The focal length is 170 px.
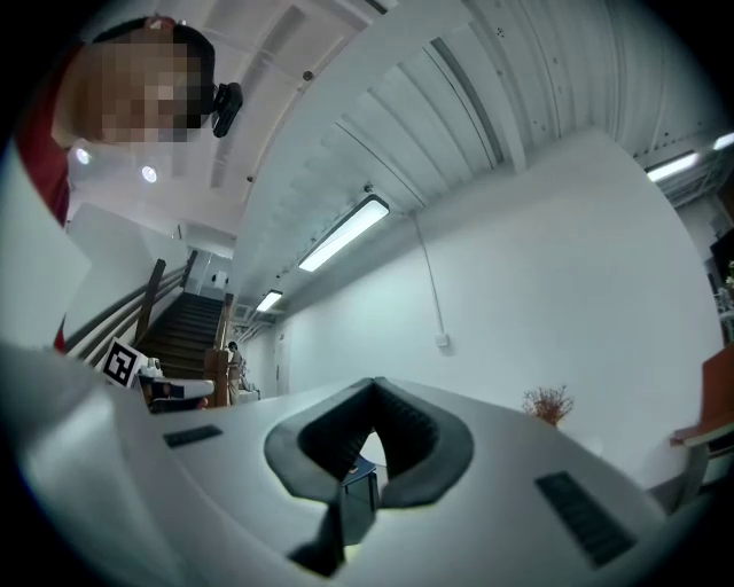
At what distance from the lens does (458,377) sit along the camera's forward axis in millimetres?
1043

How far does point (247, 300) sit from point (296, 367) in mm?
1920

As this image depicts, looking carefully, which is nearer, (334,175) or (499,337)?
(499,337)

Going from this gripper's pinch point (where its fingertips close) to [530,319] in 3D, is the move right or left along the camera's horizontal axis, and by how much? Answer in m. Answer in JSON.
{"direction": "right", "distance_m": 0.941}

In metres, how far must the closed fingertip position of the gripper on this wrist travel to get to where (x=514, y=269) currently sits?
1.261

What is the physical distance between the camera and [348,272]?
2280 millimetres

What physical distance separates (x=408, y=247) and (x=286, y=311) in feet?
10.910

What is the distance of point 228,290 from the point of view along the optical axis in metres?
2.531

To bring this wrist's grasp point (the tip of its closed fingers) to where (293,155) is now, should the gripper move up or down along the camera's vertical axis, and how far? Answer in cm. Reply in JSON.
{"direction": "up", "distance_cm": 91.9}

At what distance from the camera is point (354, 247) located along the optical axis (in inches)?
86.21

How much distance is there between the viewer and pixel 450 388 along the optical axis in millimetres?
1058

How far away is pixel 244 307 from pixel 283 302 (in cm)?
91.0

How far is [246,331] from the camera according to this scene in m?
4.807

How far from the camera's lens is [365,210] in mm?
1183

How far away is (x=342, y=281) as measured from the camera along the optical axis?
2326 millimetres

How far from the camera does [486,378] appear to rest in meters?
0.911

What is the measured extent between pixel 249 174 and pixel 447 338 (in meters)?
6.061

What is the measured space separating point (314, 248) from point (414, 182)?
43.45 inches

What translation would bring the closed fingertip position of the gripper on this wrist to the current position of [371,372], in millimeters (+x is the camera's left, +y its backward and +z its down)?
(20, -1488, 727)

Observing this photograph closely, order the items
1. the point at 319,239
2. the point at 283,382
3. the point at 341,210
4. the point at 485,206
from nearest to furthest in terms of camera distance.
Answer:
the point at 485,206, the point at 341,210, the point at 319,239, the point at 283,382

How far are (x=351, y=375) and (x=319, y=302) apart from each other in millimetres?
1308

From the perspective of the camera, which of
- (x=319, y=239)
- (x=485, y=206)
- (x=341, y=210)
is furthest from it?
(x=319, y=239)

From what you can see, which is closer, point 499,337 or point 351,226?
point 499,337

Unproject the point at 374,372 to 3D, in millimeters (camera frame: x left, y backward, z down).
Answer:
(-7, -1565, 765)

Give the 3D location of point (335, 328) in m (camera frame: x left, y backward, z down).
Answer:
(0.496, -2.184, 0.473)

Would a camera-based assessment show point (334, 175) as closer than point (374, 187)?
Yes

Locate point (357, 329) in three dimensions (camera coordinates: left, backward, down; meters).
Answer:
(0.182, -1.879, 0.416)
